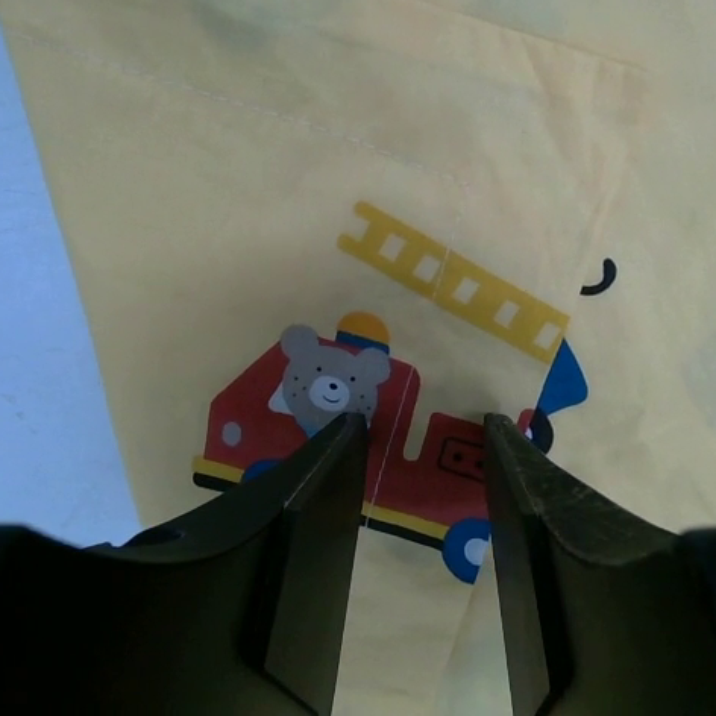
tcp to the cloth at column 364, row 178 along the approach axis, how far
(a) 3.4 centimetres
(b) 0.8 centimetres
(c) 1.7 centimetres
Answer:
a
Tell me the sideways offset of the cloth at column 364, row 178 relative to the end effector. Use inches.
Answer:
0.5 inches to the left
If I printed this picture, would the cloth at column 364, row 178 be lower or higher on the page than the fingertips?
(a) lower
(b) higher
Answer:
b
